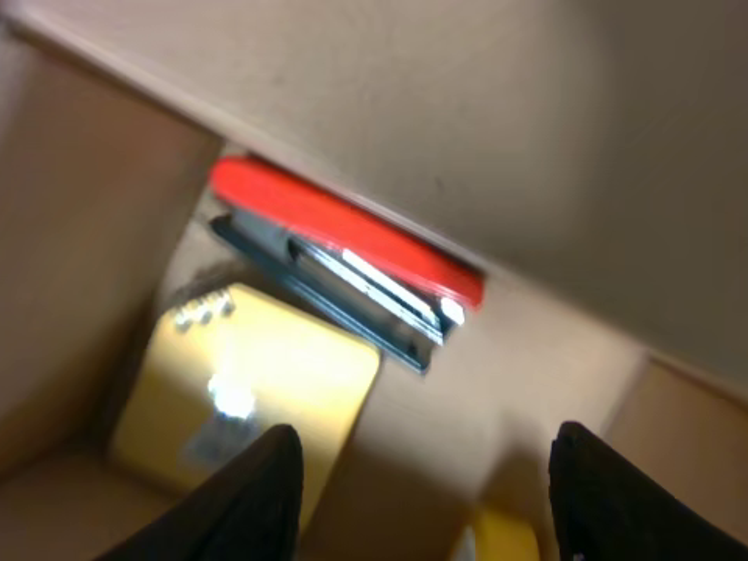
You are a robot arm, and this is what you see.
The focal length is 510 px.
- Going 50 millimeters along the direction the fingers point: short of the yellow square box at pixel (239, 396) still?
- Yes.
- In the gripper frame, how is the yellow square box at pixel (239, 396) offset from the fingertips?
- Left: 2.6 inches, down: 1.7 inches, forward: 3.0 inches.
